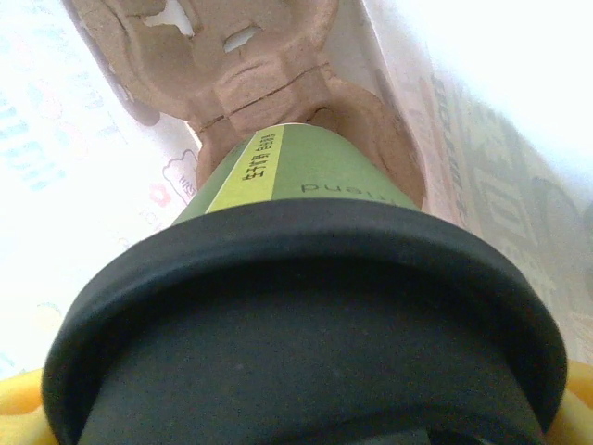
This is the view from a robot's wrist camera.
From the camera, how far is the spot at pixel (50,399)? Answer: The depth is 6.2 cm.
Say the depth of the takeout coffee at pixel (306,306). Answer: 5.2 cm, roughly.
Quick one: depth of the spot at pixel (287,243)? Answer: It's about 5.1 cm away.
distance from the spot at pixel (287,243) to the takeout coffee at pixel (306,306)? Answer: It comes to 0.9 cm.
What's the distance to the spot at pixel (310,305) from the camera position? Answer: Looks like 5.2 cm.
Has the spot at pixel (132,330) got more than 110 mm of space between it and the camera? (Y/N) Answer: N
